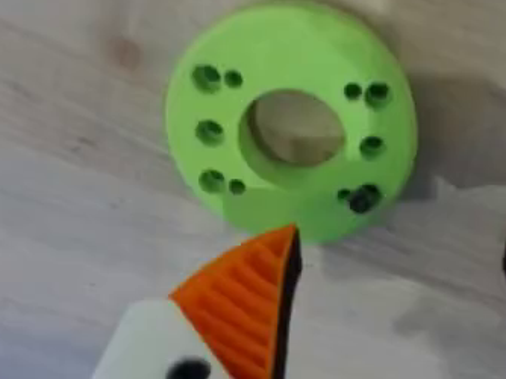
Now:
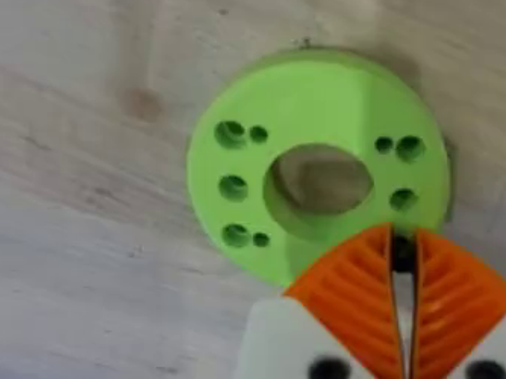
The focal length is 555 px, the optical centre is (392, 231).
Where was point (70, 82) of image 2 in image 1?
[55, 30]
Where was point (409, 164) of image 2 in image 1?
[377, 112]
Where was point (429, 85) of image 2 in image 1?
[398, 38]
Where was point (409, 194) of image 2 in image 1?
[378, 143]
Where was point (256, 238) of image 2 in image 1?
[232, 185]
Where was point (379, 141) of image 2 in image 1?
[348, 88]
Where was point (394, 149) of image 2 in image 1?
[363, 96]
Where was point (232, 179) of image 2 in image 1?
[208, 125]
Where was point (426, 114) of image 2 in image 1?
[394, 63]
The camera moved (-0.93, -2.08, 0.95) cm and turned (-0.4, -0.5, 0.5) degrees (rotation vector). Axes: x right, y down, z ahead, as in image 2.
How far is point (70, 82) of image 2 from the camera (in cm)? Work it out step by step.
Match in image 1: (55, 30)
Lens distortion: small
Corrected for the turn = (55, 30) rotated by (0.4, 0.5, -0.5) degrees = (59, 30)
Parallax in y = 30 − 82 = -52 px
Pixels from centre = 30 − 231 = -201 px
Depth = (focal length × move down − pixels from centre × move ahead) ÷ parallax = (555 × (-2.08) − (-201) × 0.95) ÷ (-52) = (-1154.4 − (-190.95)) ÷ (-52) = -963.45 ÷ (-52) = 18.5 cm
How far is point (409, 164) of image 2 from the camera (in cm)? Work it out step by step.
Match in image 1: (377, 112)
Lens distortion: small
Corrected for the turn = (377, 112) rotated by (0.4, 0.5, -0.5) degrees = (381, 108)
Parallax in y = 108 − 164 = -56 px
Pixels from centre = 108 − 231 = -123 px
Depth = (focal length × move down − pixels from centre × move ahead) ÷ parallax = (555 × (-2.08) − (-123) × 0.95) ÷ (-56) = (-1154.4 − (-116.85)) ÷ (-56) = -1037.55 ÷ (-56) = 18.5 cm
